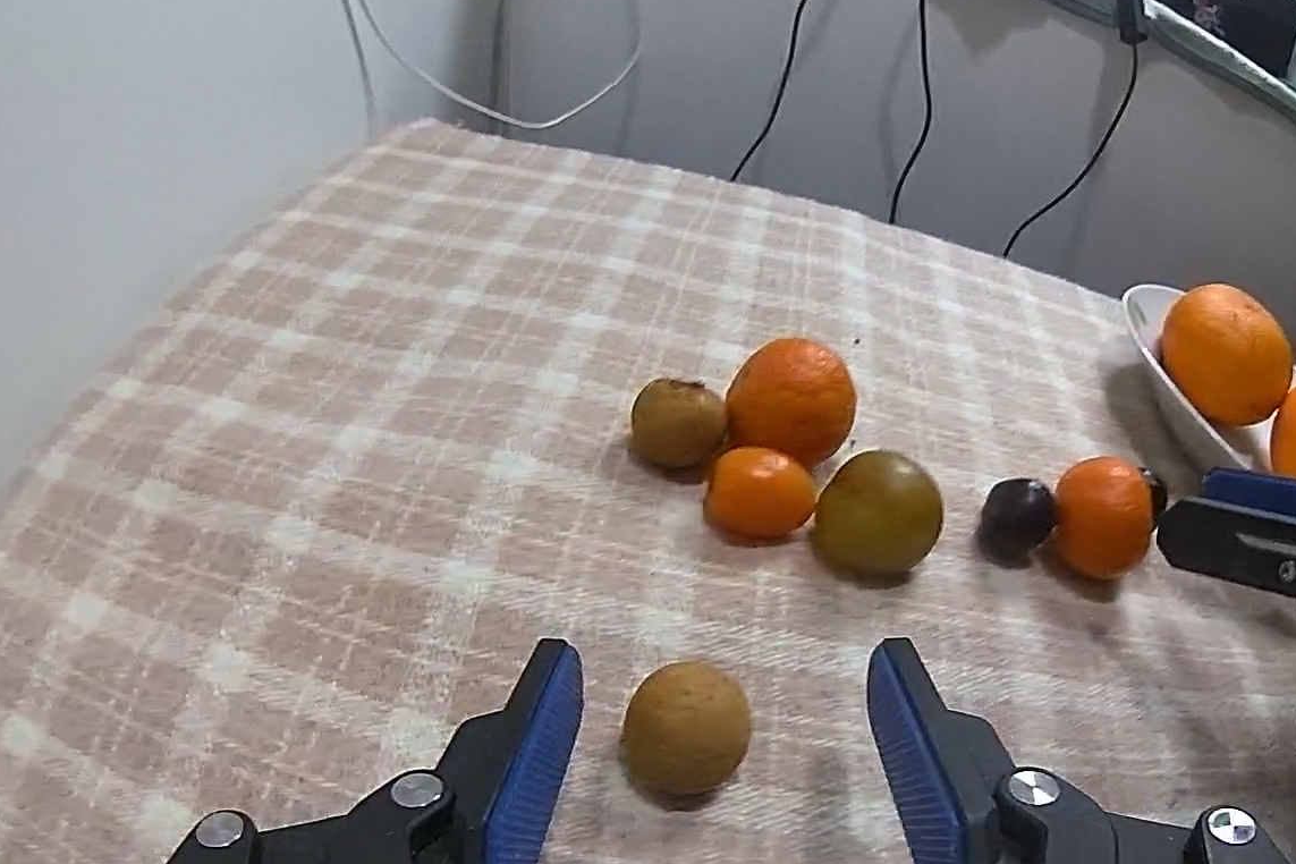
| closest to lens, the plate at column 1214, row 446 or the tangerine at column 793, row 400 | The tangerine |
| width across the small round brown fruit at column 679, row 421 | 0.026 m |
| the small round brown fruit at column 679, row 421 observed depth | 0.187 m |
